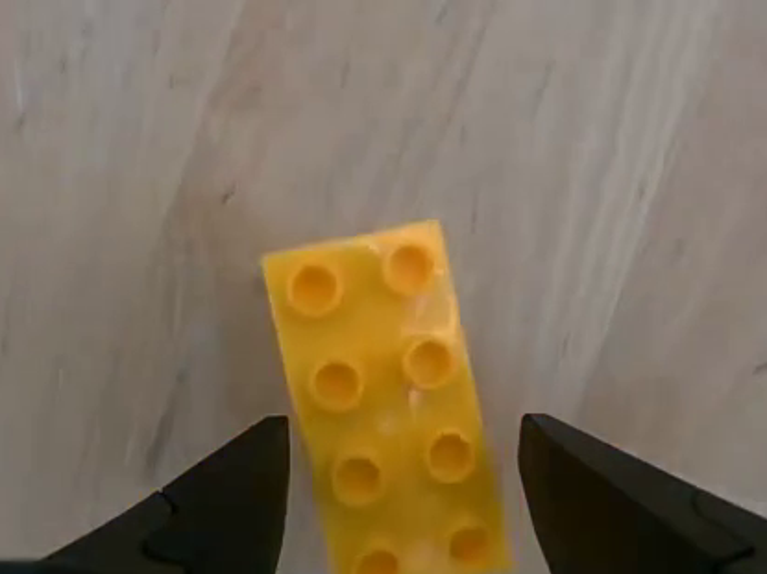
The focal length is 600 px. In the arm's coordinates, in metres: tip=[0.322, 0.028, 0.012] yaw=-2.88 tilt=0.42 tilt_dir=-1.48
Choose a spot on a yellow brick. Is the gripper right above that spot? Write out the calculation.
Yellow brick: pixel (361, 288)
Going straight down, the gripper lands at: (403, 436)
Offset right in the picture ≈ -0.009 m
Offset up in the picture ≈ 0.025 m
Picture right, in the arm's axes = (cos(yaw), sin(yaw)) = (cos(-2.88), sin(-2.88)) = (-0.966, -0.259)
Picture up, in the arm's axes = (-sin(yaw), cos(yaw)) = (0.259, -0.966)
Move = offset right × picture right + offset up × picture up = -0.009 × (-0.966, -0.259) + 0.025 × (0.259, -0.966) = (0.015, -0.022) m
Target = tip + move = (0.322, 0.028) + (0.015, -0.022) = (0.337, 0.006) m
Distance to move = √(0.015² + (-0.022)²) = 0.027 m
Lined up (within 0.02 m)? 0.027 ≥ 0.02, so no
